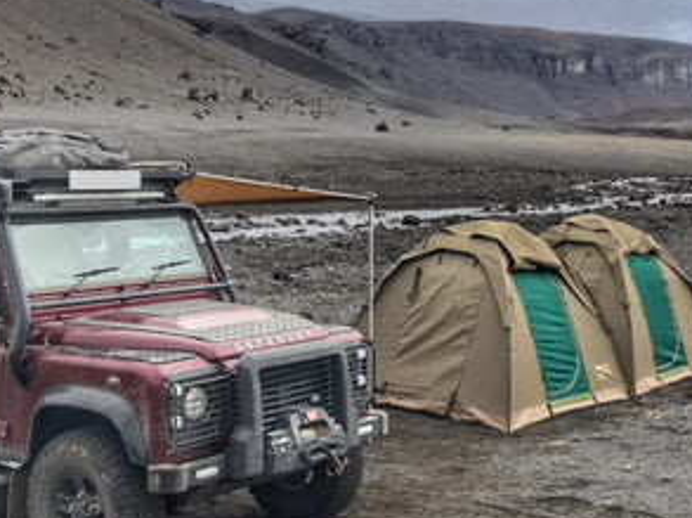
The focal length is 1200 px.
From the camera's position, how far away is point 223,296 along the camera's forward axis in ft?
30.4

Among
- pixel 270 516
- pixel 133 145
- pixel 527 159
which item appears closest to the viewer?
pixel 270 516

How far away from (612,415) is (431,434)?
207cm

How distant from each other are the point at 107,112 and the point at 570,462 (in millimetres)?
65187

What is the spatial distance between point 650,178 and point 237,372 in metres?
56.6

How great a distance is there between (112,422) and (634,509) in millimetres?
4042

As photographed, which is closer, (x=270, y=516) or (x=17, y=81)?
(x=270, y=516)

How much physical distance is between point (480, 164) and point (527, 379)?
1969 inches

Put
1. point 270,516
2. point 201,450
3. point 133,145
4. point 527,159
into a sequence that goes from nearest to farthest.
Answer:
point 201,450 < point 270,516 < point 133,145 < point 527,159

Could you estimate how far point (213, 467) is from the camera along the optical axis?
7.28m

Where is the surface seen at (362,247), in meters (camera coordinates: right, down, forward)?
(0.40, -0.28, 27.86)

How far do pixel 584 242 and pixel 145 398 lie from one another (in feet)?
25.7

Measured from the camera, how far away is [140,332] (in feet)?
25.3

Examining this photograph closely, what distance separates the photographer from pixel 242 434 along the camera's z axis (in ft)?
24.1

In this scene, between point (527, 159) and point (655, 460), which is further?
point (527, 159)

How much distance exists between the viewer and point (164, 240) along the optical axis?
9.10 metres

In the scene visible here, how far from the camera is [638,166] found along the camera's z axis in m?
69.4

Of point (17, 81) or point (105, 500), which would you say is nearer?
point (105, 500)

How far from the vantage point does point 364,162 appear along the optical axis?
2202 inches

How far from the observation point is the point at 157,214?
29.9 ft

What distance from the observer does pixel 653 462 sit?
411 inches

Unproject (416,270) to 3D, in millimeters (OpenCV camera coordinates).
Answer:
(768, 126, 12930)

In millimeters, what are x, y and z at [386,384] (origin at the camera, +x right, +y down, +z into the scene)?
(434, 1327, 12844)
